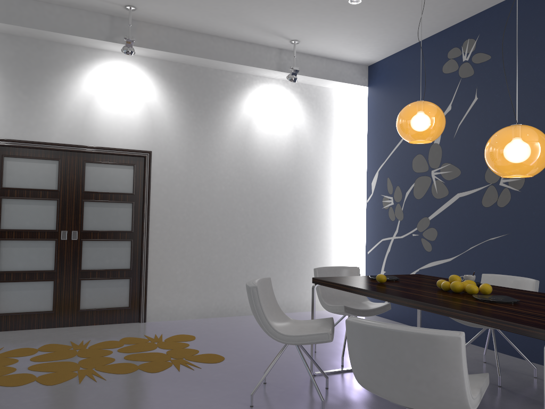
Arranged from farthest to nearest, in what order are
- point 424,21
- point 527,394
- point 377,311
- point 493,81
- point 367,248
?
point 367,248, point 424,21, point 493,81, point 377,311, point 527,394

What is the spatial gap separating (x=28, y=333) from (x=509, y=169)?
479 cm

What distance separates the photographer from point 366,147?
7.09 metres

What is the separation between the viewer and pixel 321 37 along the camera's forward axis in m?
5.76

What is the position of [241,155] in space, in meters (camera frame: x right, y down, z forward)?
(-0.40, -0.64, 6.23)

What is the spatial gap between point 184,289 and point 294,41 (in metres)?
3.38

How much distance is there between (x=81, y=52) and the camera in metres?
5.43

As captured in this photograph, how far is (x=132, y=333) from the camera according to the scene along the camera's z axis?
5076mm

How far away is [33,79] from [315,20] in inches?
126

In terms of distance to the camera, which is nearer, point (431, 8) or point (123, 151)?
point (431, 8)

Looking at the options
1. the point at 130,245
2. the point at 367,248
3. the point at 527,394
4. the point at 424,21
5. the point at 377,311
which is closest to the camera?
the point at 527,394

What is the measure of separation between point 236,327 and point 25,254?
2.46 metres

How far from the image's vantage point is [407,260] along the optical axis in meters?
5.87

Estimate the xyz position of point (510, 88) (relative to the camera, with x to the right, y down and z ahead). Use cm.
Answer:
(234, -114, 463)

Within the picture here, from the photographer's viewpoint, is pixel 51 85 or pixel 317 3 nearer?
pixel 317 3

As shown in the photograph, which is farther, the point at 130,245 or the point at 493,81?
the point at 130,245

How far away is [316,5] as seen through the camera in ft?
16.1

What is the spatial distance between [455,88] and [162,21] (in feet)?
11.2

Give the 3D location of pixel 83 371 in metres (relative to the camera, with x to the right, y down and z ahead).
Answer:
(-1.50, 1.33, 3.75)

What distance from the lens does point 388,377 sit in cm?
198

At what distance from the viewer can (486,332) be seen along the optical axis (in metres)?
4.78

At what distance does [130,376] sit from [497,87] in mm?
4362

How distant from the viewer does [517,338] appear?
4467 millimetres
